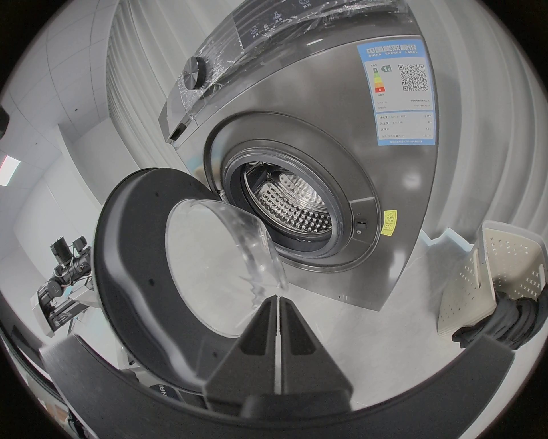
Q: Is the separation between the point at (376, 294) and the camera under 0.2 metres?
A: no
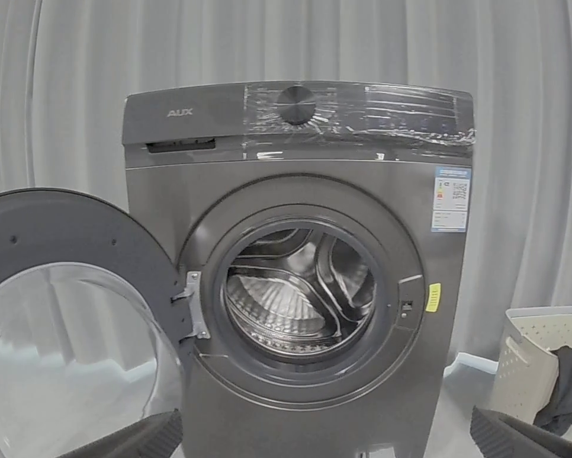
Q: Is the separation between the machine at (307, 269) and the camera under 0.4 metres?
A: no
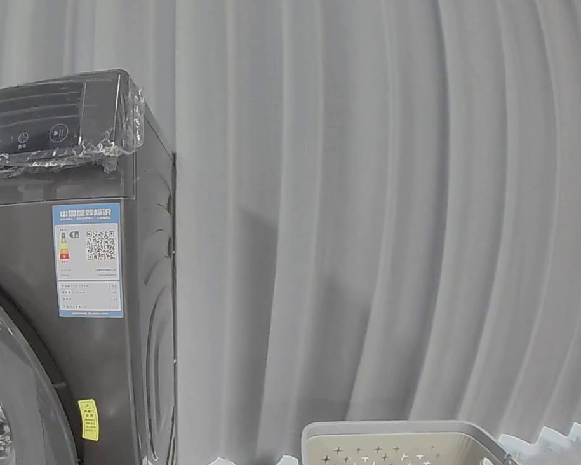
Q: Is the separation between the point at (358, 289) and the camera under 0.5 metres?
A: no
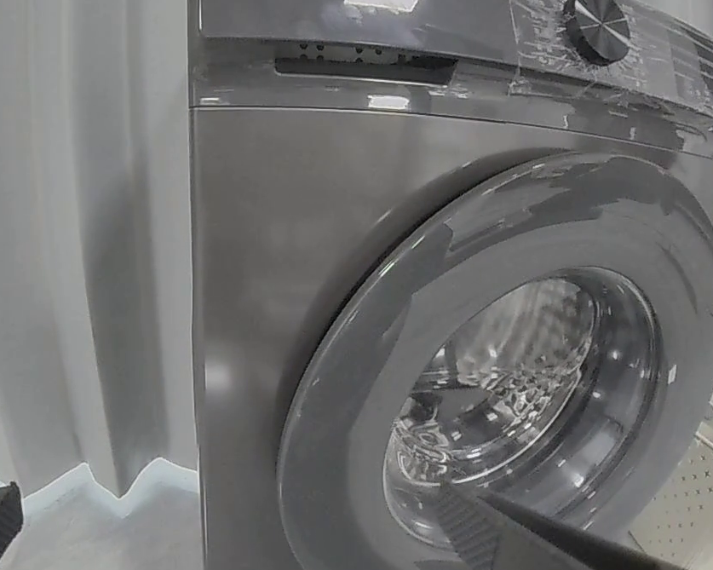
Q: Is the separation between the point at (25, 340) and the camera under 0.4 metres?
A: no
